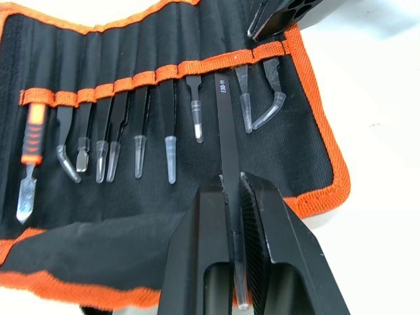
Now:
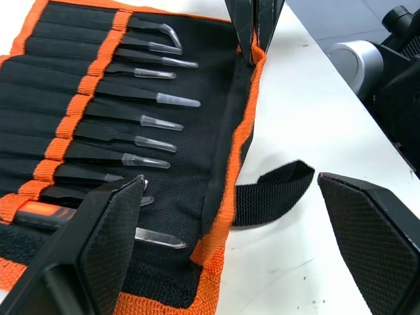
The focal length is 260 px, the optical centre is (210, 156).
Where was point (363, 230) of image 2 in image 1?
on the gripper
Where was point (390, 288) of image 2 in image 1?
on the gripper
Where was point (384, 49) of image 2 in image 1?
out of view
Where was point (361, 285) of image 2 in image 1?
on the gripper
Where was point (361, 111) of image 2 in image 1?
out of view
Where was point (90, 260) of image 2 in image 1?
on the gripper
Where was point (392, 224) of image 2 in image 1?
on the gripper
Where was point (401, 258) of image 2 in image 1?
on the gripper
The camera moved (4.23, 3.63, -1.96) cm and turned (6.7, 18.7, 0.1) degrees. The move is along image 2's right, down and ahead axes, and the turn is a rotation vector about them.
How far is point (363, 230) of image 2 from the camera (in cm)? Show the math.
In image 1: it moves with the camera, so can't triangulate
Depth by eye ≈ 7.3 cm
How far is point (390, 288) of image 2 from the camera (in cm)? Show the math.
In image 1: it moves with the camera, so can't triangulate
Depth by eye ≈ 6.3 cm
